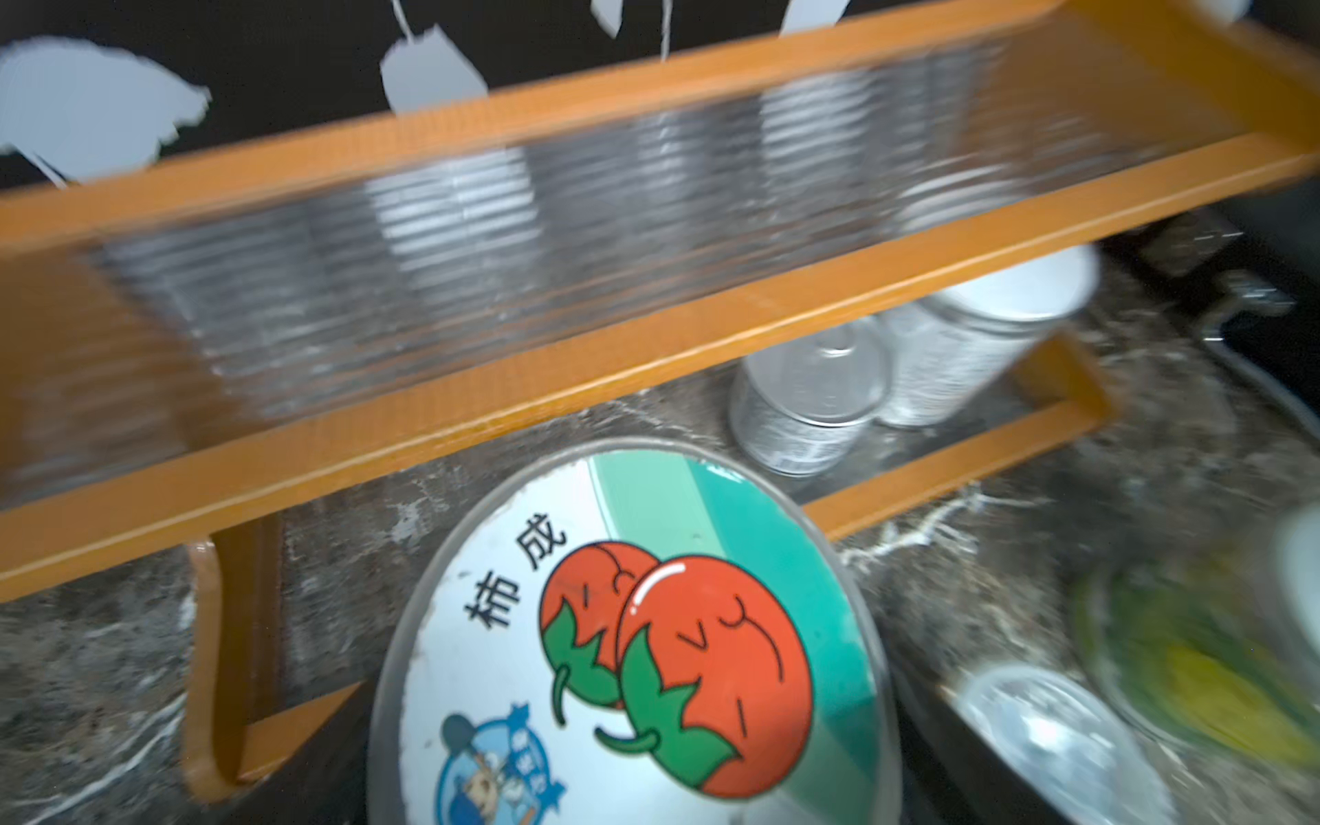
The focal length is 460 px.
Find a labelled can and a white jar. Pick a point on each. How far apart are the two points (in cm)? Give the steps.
Labelled can: pixel (813, 385), depth ≈ 22.4 cm
White jar: pixel (955, 336), depth ≈ 20.6 cm
Difference across the image ≈ 6.1 cm
Depth difference = 22.4 − 20.6 = 1.8 cm
Distance = √(difference across the image² + depth difference²) = √(6.1² + 1.8²) = 6.4 cm
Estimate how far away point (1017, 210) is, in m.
0.16
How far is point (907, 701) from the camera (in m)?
0.08
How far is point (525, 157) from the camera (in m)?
0.18
